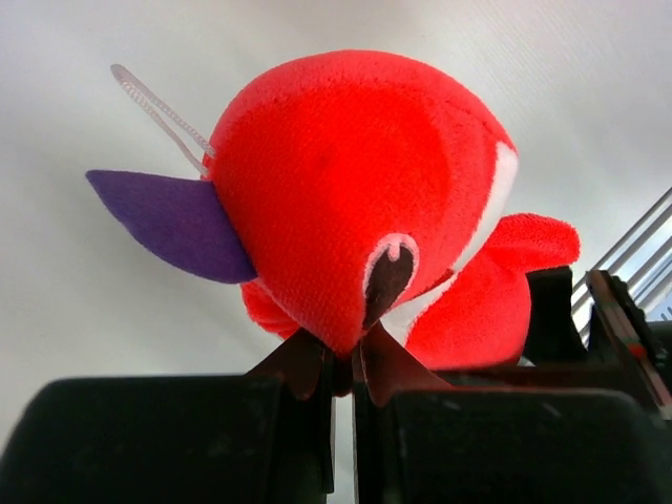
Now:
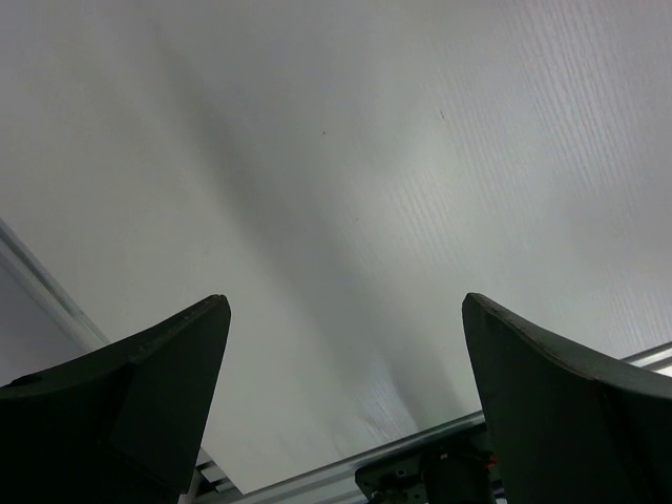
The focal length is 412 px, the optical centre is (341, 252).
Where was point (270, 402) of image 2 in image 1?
out of view
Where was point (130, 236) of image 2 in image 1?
hidden
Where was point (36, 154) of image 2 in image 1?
out of view
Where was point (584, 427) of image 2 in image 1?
on the gripper
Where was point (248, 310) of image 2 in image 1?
hidden
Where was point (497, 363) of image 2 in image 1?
on the gripper
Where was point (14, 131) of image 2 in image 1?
out of view
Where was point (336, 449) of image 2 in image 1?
out of view
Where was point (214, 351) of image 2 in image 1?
on the gripper
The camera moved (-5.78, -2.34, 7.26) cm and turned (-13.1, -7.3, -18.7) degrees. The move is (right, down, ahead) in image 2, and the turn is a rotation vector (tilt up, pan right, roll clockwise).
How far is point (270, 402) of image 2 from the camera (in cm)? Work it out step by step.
Match in image 1: out of view, so can't triangulate
Depth ≈ 40.4 cm
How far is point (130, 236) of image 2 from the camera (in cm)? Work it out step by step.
Match in image 1: hidden, so can't triangulate
Depth ≈ 33.6 cm
